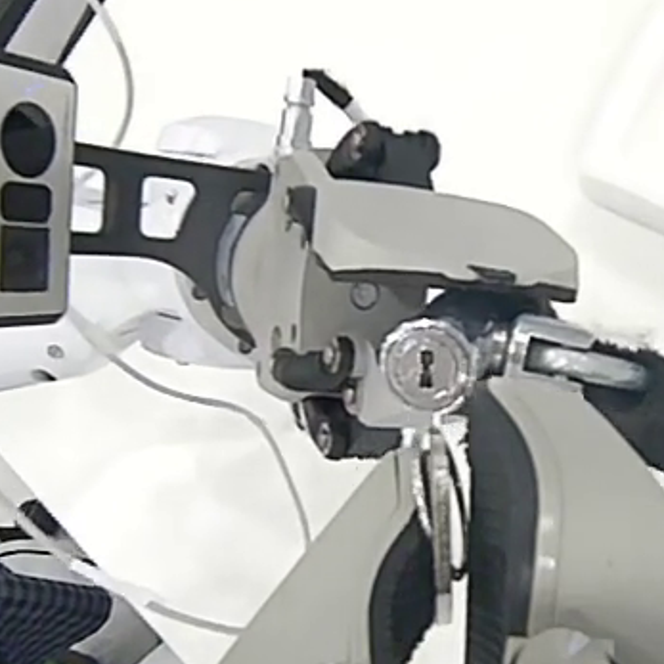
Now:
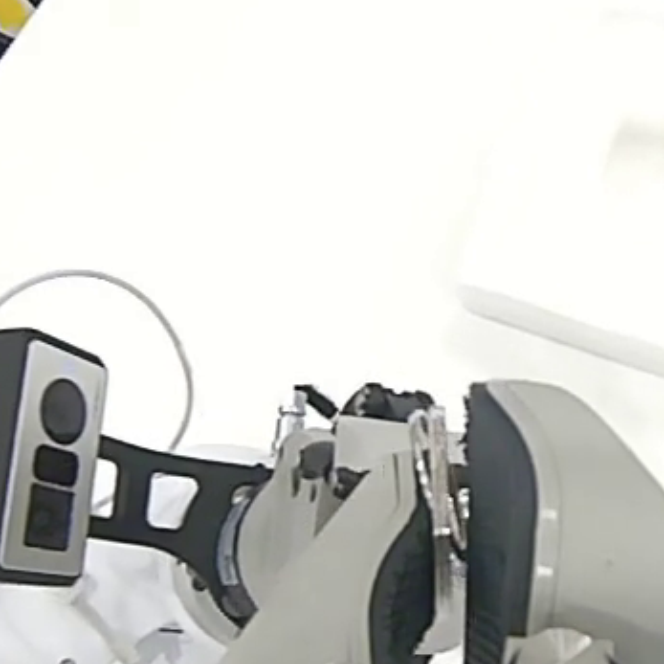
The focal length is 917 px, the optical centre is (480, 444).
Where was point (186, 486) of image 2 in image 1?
moved
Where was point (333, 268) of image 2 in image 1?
[466, 143]
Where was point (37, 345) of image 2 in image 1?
moved
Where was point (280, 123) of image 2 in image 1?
out of view
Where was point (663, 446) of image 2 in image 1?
out of view
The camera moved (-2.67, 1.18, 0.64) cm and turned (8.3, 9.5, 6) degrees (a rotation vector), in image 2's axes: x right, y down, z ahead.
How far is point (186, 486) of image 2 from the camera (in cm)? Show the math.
In image 1: it moved, so can't triangulate
Depth ≈ 33.0 cm
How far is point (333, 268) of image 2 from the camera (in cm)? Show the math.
In image 1: (466, 143)
Lens distortion: small
Corrected for the turn = (466, 143) rotated by (-8.3, -9.5, -6) degrees = (291, 291)
Shift in x = 291 - 333 = -42 px
Pixels from centre = 291 - 480 = -189 px
Depth = (focal length × move right - pixels from centre × move ahead) / shift = (917 × (-2.67) - (-189) × 0.64) / (-42) = (-2448.39 - (-120.96)) / (-42) = -2327.43 / (-42) = 55.4 cm
